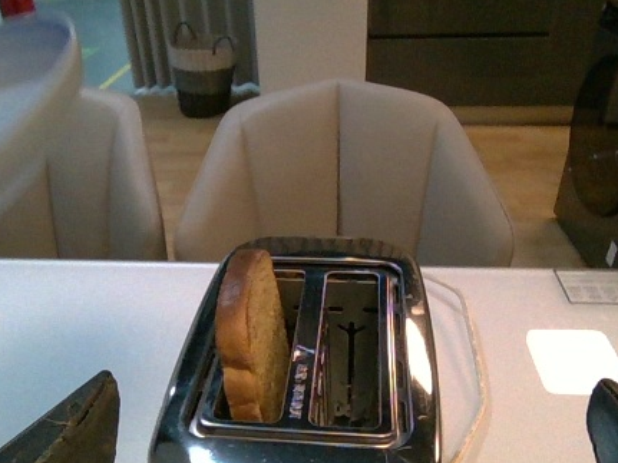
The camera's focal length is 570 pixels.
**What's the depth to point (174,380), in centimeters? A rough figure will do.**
33 cm.

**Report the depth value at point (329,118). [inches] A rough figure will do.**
37 in.

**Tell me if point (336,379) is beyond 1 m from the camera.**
No.

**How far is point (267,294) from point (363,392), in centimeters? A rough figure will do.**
14 cm.

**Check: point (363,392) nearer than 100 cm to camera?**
Yes.

